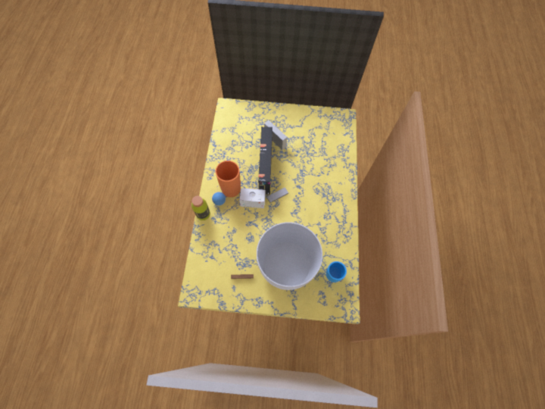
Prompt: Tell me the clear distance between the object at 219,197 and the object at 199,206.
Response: 21 mm

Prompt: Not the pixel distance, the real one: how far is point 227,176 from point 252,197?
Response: 113 mm

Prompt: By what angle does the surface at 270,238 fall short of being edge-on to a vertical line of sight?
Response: 8 degrees

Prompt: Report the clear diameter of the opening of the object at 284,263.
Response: 168 mm

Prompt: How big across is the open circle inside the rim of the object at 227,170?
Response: 65 mm

